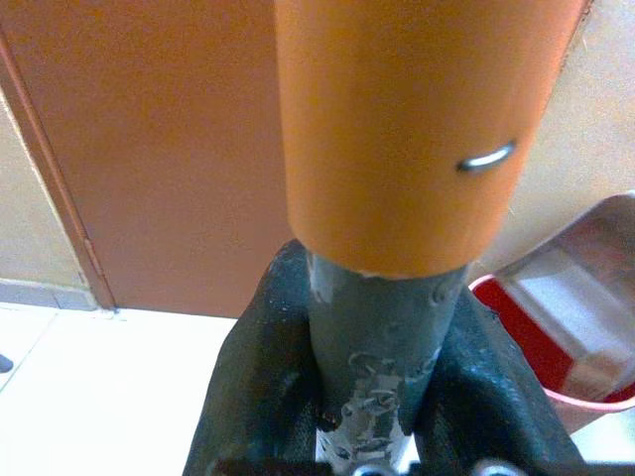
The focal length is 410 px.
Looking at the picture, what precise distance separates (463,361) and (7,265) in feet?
3.696

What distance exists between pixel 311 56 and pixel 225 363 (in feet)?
0.146

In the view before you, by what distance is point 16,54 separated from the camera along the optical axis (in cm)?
61.3

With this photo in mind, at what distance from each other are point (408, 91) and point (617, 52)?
69.5 centimetres

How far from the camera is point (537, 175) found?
2.269 ft

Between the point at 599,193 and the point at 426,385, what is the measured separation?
2.654ft

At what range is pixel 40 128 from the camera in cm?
69.4

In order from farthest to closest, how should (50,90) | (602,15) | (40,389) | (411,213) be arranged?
(40,389)
(50,90)
(602,15)
(411,213)

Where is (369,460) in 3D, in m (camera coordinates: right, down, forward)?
(0.009, 0.041, 0.075)

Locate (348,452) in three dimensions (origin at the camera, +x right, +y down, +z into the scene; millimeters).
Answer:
(5, 39, 73)

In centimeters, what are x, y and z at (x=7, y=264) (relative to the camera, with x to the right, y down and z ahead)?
(-71.6, 5.7, 91.0)

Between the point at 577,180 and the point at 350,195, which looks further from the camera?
the point at 577,180

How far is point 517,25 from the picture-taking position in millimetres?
39

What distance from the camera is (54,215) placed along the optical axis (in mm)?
819

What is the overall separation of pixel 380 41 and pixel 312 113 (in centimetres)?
1.2

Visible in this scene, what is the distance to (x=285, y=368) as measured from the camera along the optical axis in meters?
0.058

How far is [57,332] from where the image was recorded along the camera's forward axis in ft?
3.028

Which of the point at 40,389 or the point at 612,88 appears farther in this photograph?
the point at 40,389

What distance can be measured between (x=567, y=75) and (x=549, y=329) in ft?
1.488

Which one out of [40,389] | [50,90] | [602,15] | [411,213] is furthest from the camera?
[40,389]

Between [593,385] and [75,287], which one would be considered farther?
[75,287]

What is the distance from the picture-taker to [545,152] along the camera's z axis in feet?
2.171

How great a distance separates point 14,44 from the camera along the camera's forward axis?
0.604m
